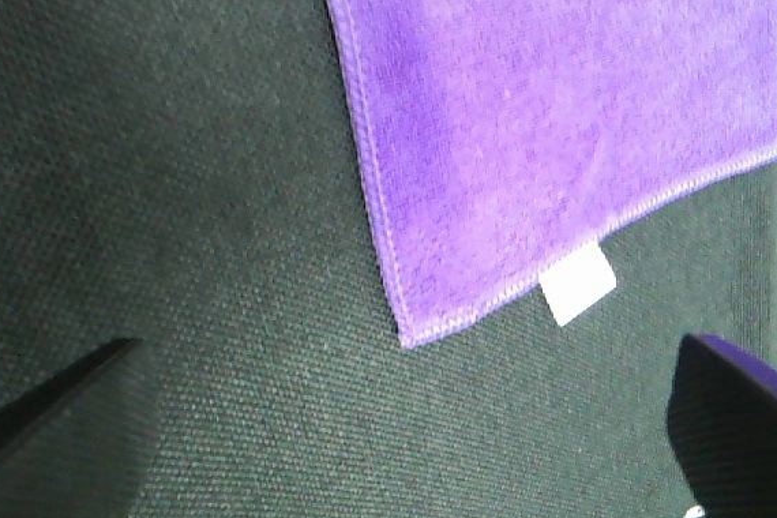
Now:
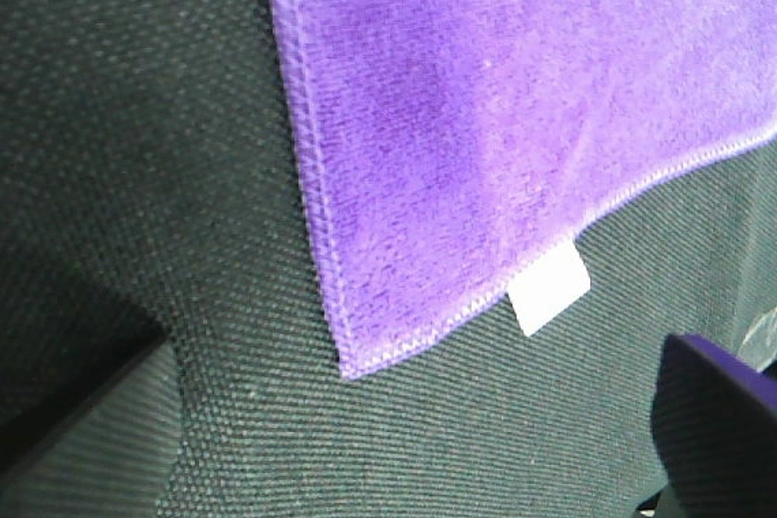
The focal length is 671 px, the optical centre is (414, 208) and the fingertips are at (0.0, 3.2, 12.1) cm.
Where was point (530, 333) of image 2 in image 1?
[564, 325]
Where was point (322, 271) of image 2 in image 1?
[381, 256]
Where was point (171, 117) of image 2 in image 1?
[268, 135]
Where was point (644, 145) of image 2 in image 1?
[659, 161]
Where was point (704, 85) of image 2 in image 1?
[712, 108]
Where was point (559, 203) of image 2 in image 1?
[580, 209]
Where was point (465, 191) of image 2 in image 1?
[496, 197]
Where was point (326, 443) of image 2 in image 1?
[390, 403]
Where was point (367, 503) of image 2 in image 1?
[428, 465]
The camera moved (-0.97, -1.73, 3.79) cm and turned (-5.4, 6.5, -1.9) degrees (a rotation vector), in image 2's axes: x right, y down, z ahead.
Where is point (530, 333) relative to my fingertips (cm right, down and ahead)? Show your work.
Same point in image 1: (564, 325)
Lens distortion: small
With the camera's turn undone = (564, 325) rotated by (5.4, -6.5, 1.9) degrees = (482, 263)
Parallax in y = 263 - 333 = -70 px
Pixels from centre = 263 - 208 = 55 px
Depth = (focal length × move down - pixels from centre × move ahead) / parallax = (671 × (-1.73) - 55 × 3.79) / (-70) = (-1160.83 - 208.45) / (-70) = -1369.28 / (-70) = 19.6 cm
Right of the camera = (x - centre x) × depth / focal length = (530 - 414) × 19.6 / 671 = 3.4 cm
Down from the camera = (y - centre y) × depth / focal length = (333 - 208) × 19.6 / 671 = 3.7 cm
From the fingertips = (right, down, depth) - fingertips = (3.4, 3.7, 19.6) - (0.0, 3.2, 12.1) = (3.4, 0.5, 7.5) cm
Between the fingers? no
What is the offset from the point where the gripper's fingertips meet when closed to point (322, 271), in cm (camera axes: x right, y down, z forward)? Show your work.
Same point in image 1: (381, 256)
Lens distortion: small
With the camera's turn undone = (381, 256) rotated by (5.4, -6.5, 1.9) degrees = (304, 190)
Parallax in y = 190 - 271 = -81 px
Pixels from centre = 190 - 208 = -18 px
Depth = (focal length × move down - pixels from centre × move ahead) / parallax = (671 × (-1.73) - (-18) × 3.79) / (-81) = (-1160.83 - (-68.22)) / (-81) = -1092.61 / (-81) = 13.5 cm
Right of the camera = (x - centre x) × depth / focal length = (322 - 414) × 13.5 / 671 = -1.9 cm
Down from the camera = (y - centre y) × depth / focal length = (271 - 208) × 13.5 / 671 = 1.3 cm
From the fingertips = (right, down, depth) - fingertips = (-1.9, 1.3, 13.5) - (0.0, 3.2, 12.1) = (-1.9, -1.9, 1.4) cm
Between the fingers? no
